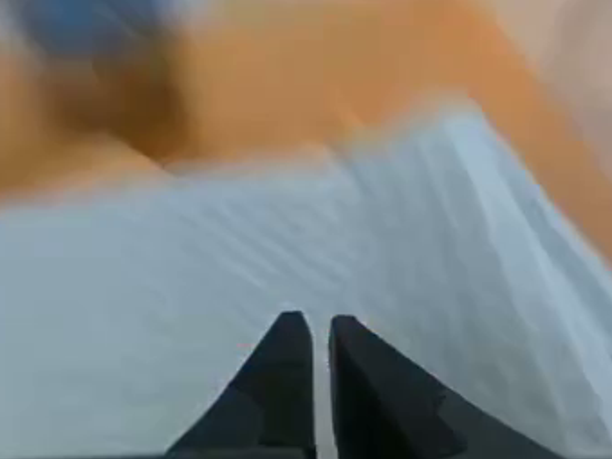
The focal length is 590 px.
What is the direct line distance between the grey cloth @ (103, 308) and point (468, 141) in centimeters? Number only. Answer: 10
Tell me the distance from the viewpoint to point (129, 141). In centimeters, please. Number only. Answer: 22
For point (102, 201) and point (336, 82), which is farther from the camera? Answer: point (336, 82)
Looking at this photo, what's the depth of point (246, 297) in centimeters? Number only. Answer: 13
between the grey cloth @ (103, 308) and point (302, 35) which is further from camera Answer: point (302, 35)
